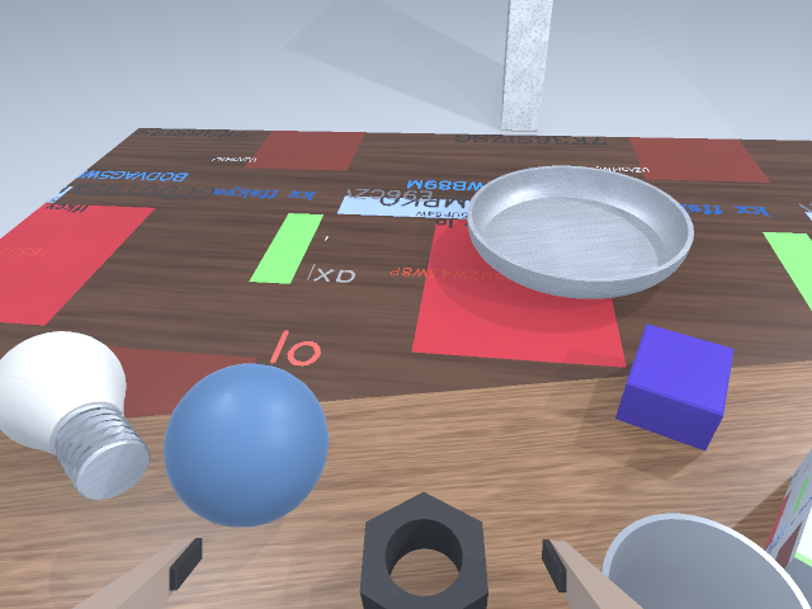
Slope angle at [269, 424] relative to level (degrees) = 37°
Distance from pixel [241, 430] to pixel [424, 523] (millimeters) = 68 millimetres
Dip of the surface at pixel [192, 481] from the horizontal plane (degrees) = 64°
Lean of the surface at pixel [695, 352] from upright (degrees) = 90°
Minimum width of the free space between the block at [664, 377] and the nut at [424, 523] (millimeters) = 84 millimetres
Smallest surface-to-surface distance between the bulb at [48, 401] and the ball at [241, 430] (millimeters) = 11 millimetres
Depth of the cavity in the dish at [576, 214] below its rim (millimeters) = 18 millimetres
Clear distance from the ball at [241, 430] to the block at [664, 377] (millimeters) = 118 millimetres
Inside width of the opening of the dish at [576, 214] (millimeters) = 119 millimetres
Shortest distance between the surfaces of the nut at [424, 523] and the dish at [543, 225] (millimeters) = 133 millimetres
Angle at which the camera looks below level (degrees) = 40°
